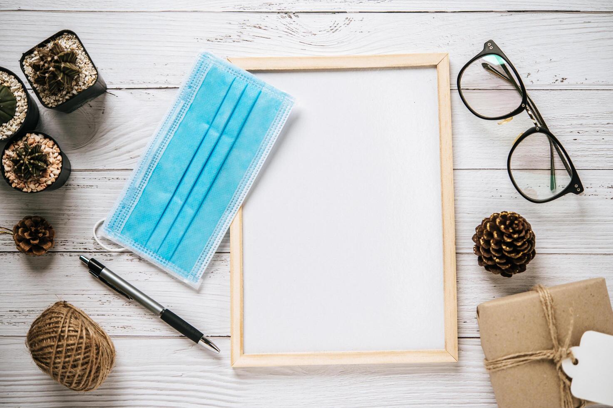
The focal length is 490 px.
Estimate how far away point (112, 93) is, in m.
0.425
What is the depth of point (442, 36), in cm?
42.3
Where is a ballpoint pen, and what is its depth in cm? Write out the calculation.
Location: (146, 302)
Opposite edges: (78, 257), (218, 351)
Span in the image = √((218 - 78)² + (351 - 257)²) = 169 px
Physical span ≈ 14.1 cm
Distance = focal length · physical span / span in the image = 490 · 14.1 / 169 = 40.9 cm
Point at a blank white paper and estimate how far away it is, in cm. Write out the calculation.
Location: (348, 216)
Opposite edges: (328, 349), (370, 69)
Span in the image = √((370 - 328)² + (349 - 69)²) = 283 px
Physical span ≈ 23.9 cm
Distance = focal length · physical span / span in the image = 490 · 23.9 / 283 = 41.4 cm
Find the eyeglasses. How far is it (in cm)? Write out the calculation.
Location: (531, 145)
Opposite edges: (475, 55), (560, 195)
Span in the image = √((560 - 475)² + (195 - 55)²) = 164 px
Physical span ≈ 13.9 cm
Distance = focal length · physical span / span in the image = 490 · 13.9 / 164 = 41.5 cm
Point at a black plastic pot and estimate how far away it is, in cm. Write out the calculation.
Location: (79, 96)
Opposite edges: (36, 45), (89, 100)
Span in the image = √((89 - 36)² + (100 - 45)²) = 76 px
Physical span ≈ 6.3 cm
Distance = focal length · physical span / span in the image = 490 · 6.3 / 76 = 40.6 cm
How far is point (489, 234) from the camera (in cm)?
39.3
